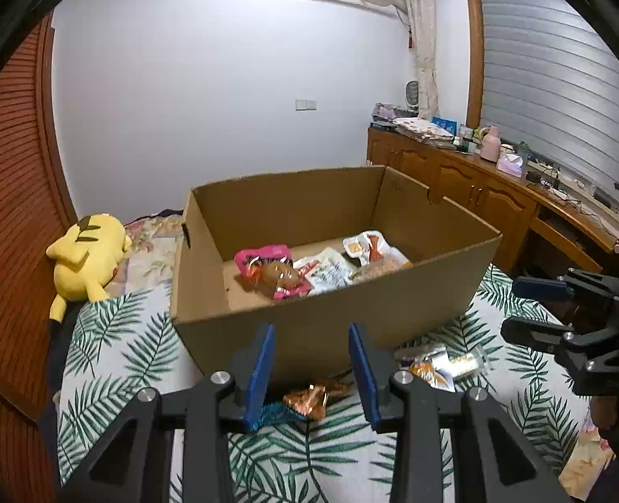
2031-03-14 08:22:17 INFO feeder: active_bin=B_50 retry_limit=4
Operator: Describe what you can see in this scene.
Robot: An open cardboard box with several packaged items inside sits on a surface covered in leaf-patterned fabric, with a few more packets lying in front of it. Behind it are a white wall, a yellow plush toy and a long wooden cabinet with items on top. Black robotic gripper parts, two with blue tips, reach in from the edges.
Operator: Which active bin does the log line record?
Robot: The active bin is B_50.
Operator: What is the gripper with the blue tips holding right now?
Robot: Nothing, it looks empty.
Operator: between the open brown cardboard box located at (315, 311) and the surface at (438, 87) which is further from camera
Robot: The surface at (438, 87)
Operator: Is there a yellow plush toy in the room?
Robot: Yes, a yellow plush toy is on the left side of the scene.
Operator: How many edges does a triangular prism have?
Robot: A triangular prism has nine edges.
